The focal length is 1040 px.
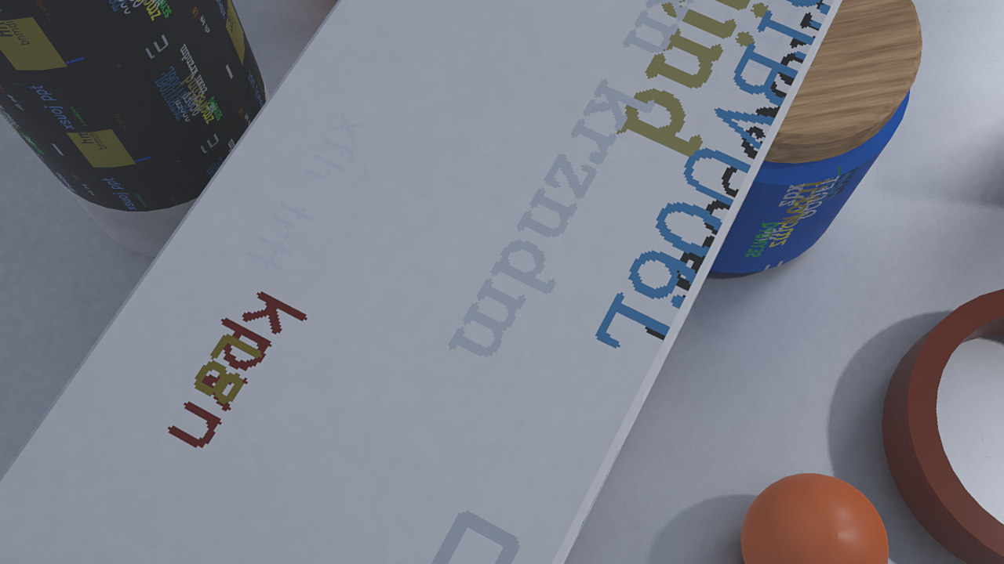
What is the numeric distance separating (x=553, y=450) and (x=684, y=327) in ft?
0.836

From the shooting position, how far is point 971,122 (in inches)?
15.41

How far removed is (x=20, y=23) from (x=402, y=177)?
159 mm

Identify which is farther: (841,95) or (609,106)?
(841,95)

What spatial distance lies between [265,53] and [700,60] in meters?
0.302

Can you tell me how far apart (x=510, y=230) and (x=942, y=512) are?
0.820 ft

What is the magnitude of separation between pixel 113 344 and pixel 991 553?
28.4cm

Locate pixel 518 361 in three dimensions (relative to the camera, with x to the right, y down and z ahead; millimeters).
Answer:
(2, 9, 117)

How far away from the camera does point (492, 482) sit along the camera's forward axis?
4.43 inches

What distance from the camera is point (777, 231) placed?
13.02 inches

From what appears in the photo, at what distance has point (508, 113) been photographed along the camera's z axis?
0.424 ft

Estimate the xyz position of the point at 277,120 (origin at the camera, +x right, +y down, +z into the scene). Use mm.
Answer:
(-28, -20, 129)

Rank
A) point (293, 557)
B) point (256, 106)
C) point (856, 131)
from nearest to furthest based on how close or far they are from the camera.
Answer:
point (293, 557)
point (856, 131)
point (256, 106)

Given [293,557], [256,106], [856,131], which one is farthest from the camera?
[256,106]

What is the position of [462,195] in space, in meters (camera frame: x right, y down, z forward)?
(-0.005, -0.010, 0.125)

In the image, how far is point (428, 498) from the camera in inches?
4.40

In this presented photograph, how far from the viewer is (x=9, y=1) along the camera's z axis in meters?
0.233

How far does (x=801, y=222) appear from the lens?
1.077 feet

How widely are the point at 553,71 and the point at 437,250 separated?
0.093ft

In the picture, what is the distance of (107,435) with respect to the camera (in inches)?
4.51

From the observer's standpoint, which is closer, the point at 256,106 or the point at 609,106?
the point at 609,106

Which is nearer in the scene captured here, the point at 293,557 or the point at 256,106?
the point at 293,557

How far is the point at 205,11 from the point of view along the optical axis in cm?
28.3
